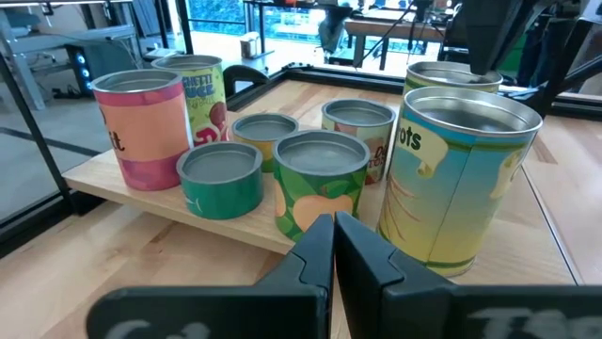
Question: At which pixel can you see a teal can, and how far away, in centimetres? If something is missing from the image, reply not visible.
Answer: (221, 179), 22.9 cm

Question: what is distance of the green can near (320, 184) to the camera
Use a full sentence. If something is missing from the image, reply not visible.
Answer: The z-distance from the camera to the green can near (320, 184) is 18.1 cm.

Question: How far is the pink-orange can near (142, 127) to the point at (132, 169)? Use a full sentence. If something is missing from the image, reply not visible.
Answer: distance from the pink-orange can near (142, 127) to the point at (132, 169) is roughly 4.2 cm

